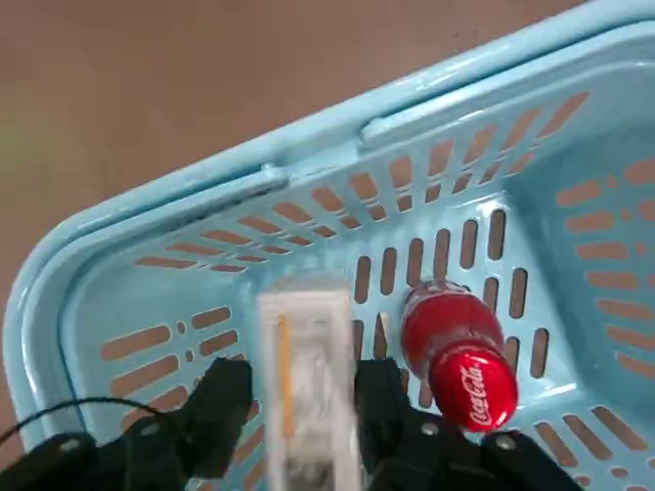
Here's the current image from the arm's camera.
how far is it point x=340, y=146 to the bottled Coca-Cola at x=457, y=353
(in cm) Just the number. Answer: 8.7
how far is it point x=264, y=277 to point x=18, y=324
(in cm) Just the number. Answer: 18.5
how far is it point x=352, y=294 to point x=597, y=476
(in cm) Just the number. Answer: 18.9
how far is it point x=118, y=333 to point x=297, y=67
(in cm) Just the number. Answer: 25.2
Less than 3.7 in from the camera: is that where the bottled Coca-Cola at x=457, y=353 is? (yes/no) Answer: no
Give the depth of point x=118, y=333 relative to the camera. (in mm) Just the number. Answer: 208
